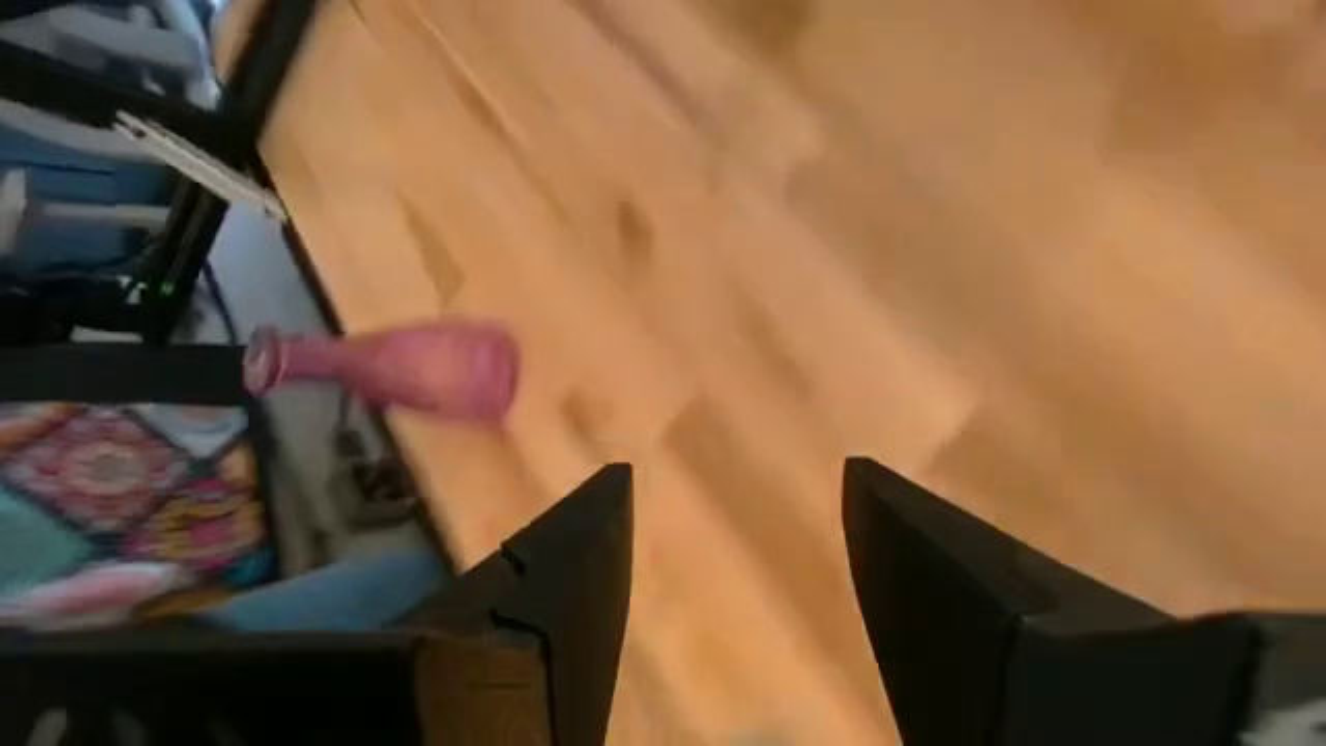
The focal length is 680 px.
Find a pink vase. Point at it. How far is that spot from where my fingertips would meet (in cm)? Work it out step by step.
Where the fingertips would meet: at (742, 489), depth ≈ 10.9 cm
Pink vase: at (394, 371), depth ≈ 38.8 cm
Forward = object depth - fingertip depth = 38.8 - 10.9 = 27.9 cm
Right of the fingertips ≈ -17.3 cm
Down from the fingertips ≈ -2.0 cm
Total distance = √(forward² + right² + down²) = √(27.9² + (-17.3)² + (-2.0)²) = 32.9 cm
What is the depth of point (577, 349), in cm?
41.1
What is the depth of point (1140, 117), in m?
0.25
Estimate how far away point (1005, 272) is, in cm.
27.8
